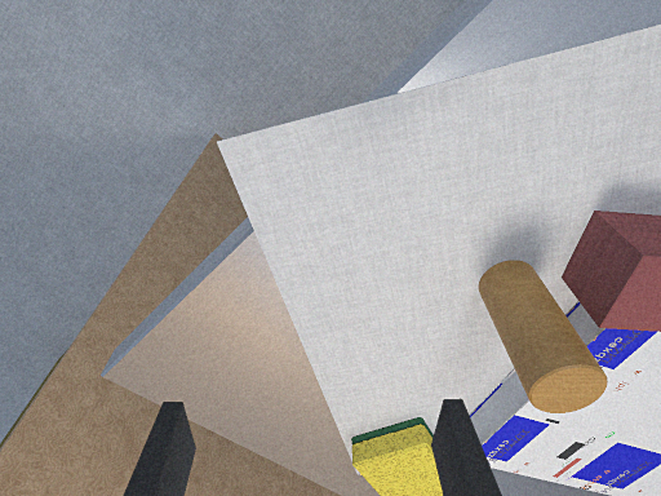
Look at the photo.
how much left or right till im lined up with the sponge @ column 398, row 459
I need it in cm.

Right by 6.0cm.

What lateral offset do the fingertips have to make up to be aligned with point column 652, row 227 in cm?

Right by 17.8cm.

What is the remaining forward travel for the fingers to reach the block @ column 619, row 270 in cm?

9.2cm.

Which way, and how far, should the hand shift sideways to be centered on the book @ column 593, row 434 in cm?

Right by 19.9cm.

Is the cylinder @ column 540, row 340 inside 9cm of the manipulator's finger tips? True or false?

False.

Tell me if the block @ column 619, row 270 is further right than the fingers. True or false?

True.

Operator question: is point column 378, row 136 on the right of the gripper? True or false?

True.

